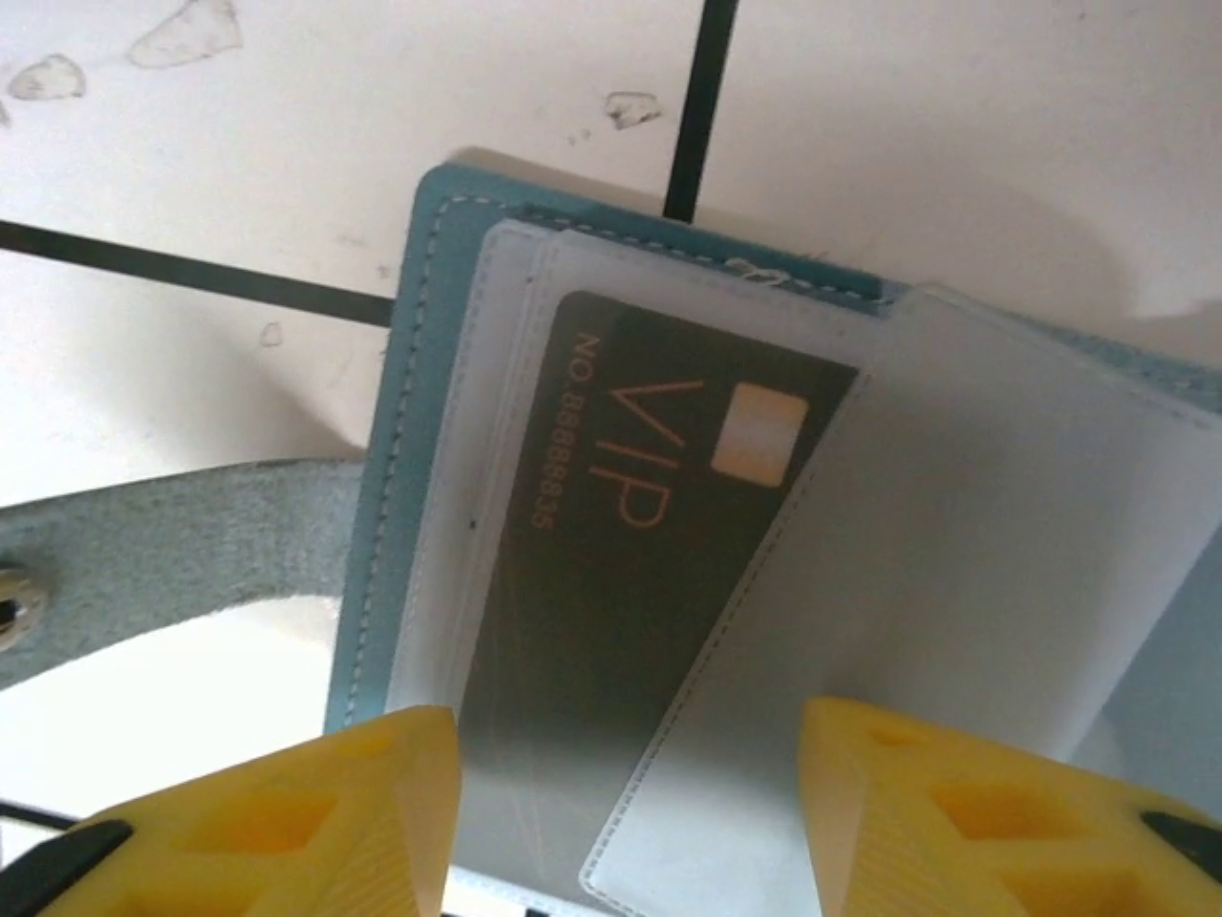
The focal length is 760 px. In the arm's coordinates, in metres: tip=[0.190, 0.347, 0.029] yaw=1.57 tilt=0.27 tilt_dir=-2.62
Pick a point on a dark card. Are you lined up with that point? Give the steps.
Dark card: pixel (631, 516)
Where the gripper would land: (634, 713)
Error right in the picture: about 0.000 m
Error up in the picture: about 0.028 m
Picture right, in the arm's axes = (cos(yaw), sin(yaw)) = (cos(1.57), sin(1.57)) = (0.001, 1.000)
Picture up, in the arm's axes = (-sin(yaw), cos(yaw)) = (-1.000, 0.001)
Move = error right * picture right + error up * picture up = 0.000 * (0.001, 1.000) + 0.028 * (-1.000, 0.001) = (-0.028, 0.000) m
Target = tip + move = (0.190, 0.347) + (-0.028, 0.000) = (0.162, 0.347) m
Distance to move = sqrt((-0.028)^2 + 0.000^2) = 0.028 m
Lined up (within 0.02 m)? 0.028 >= 0.02, so no
